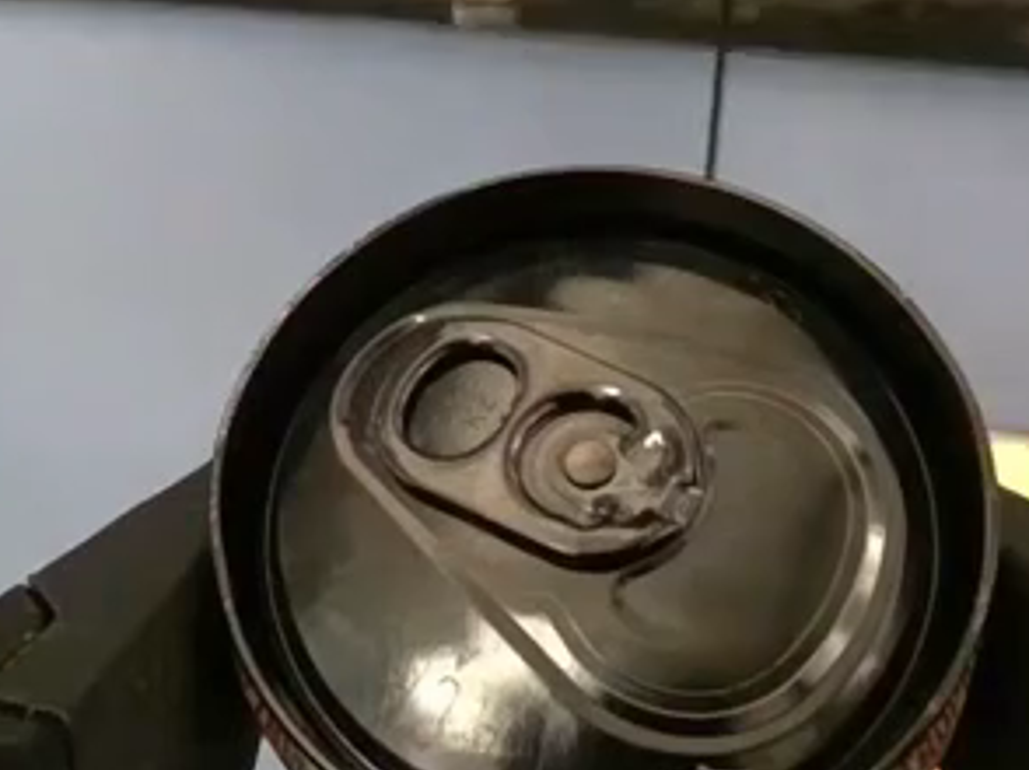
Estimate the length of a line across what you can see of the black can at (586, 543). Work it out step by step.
Real size ≈ 5.8 cm
Edges: (214, 537), (991, 551)
Size in pixels = √((991 - 214)² + (551 - 537)²) = 777 px
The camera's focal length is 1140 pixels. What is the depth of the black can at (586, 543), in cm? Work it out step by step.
Distance from the camera = focal length × real size / size in pixels = 1140 × 5.8 / 777 = 8.5 cm
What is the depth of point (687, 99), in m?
0.449
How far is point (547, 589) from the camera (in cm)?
8.2
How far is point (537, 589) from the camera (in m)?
0.082
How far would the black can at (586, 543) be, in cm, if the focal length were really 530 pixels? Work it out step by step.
Distance from the camera = focal length × real size / size in pixels = 530 × 5.8 / 777 = 4.0 cm
